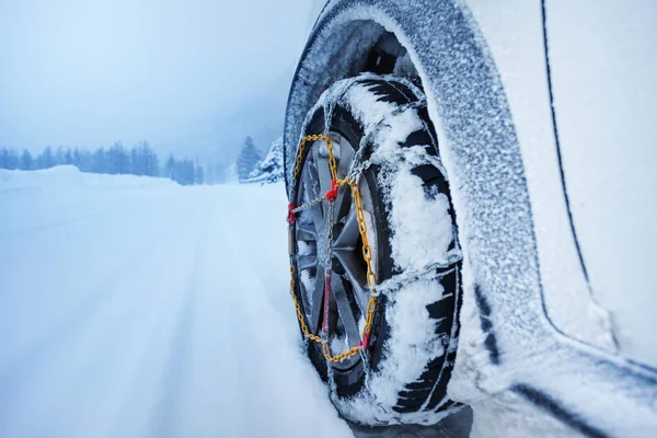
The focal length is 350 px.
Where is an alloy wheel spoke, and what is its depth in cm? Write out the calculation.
Location: (345, 309)
Opposite edges: (333, 273), (356, 343)
Size in the image = sqrt((356 - 333)^2 + (343 - 273)^2) = 74 px
Real size ≈ 14.0 cm
Depth = focal length * real size / size in the image = 350 * 14.0 / 74 = 66.2 cm
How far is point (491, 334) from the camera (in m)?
0.40
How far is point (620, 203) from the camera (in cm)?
31.2
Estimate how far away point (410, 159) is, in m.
0.47
